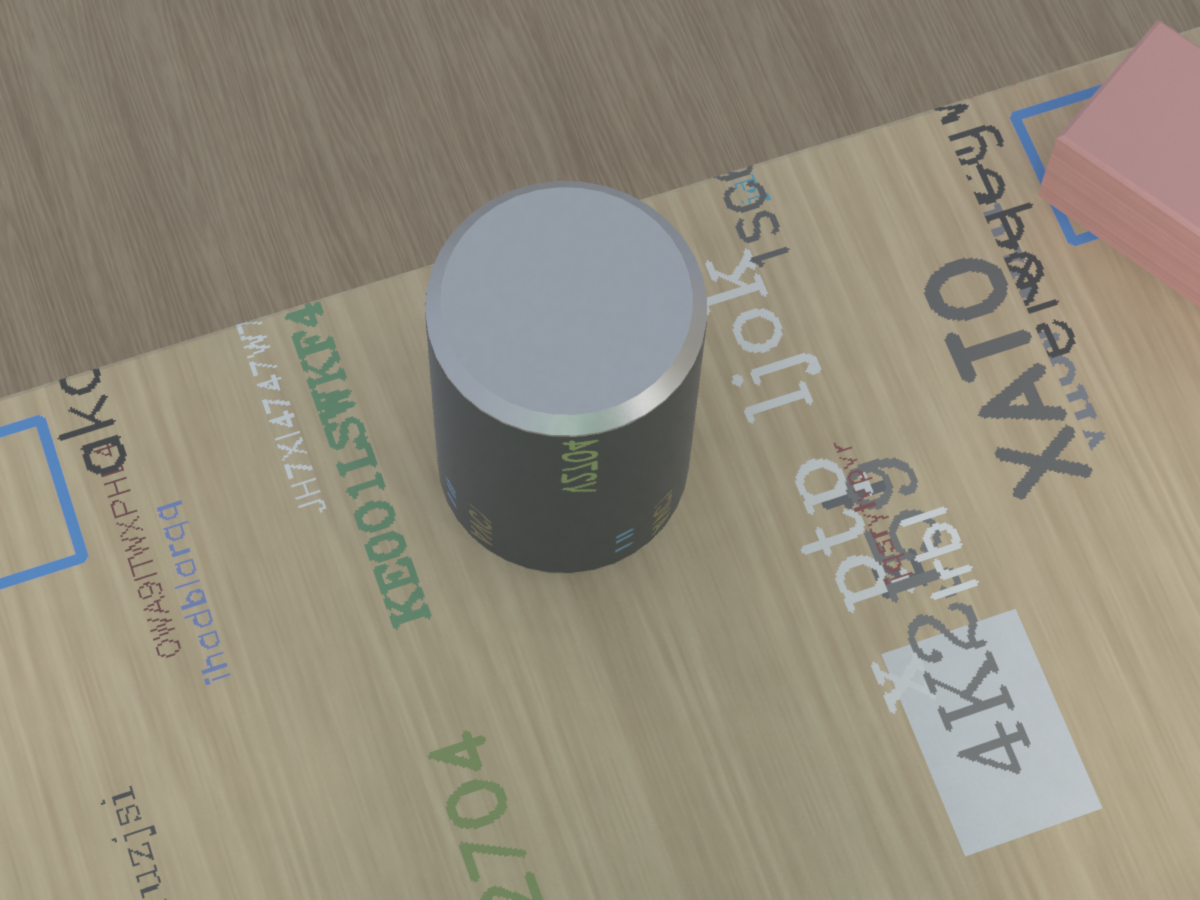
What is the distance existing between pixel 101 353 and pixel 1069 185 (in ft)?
3.268

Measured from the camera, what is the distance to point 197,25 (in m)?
1.873

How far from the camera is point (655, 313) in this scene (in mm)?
770

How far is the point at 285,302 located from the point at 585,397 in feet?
3.471

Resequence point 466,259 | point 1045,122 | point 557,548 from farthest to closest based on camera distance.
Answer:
point 1045,122 > point 557,548 > point 466,259

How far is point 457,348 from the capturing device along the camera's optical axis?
0.765 meters

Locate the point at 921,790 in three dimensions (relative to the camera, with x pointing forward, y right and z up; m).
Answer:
(0.836, 0.091, -0.096)

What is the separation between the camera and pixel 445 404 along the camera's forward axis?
2.586ft

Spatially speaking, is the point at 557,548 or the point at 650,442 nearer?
the point at 650,442

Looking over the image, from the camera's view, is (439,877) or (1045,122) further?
(1045,122)

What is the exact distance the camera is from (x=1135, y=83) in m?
0.881

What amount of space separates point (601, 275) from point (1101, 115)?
18.8 centimetres

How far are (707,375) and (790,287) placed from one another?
3.9 centimetres

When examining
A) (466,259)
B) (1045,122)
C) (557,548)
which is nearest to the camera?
(466,259)

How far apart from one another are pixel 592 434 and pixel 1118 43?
119.5cm

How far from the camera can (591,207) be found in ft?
2.565

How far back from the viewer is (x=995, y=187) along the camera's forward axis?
2.989 ft

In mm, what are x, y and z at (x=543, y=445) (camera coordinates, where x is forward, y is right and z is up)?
(768, -15, 1)

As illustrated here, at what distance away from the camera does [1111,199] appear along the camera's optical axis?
88.1 cm

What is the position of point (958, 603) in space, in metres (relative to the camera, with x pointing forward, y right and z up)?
(0.858, 0.104, -0.045)

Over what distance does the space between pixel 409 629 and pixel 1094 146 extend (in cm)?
24.7

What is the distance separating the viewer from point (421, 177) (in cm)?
183.4

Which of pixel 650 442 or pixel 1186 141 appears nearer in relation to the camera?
pixel 650 442
